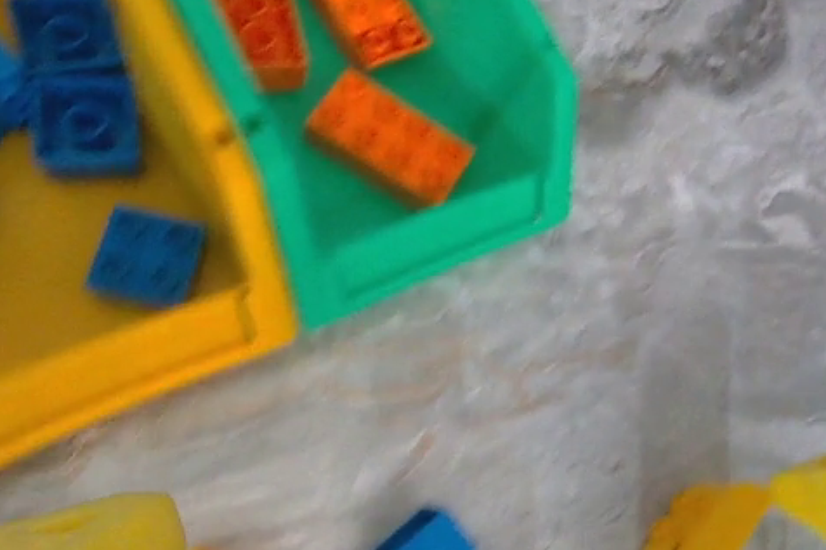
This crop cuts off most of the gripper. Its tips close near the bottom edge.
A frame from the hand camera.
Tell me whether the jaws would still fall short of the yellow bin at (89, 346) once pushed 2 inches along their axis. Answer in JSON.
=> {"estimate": true}
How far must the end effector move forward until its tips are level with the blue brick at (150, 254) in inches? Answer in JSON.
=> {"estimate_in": 5.8}
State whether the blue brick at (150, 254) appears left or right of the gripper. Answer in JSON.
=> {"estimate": "left"}
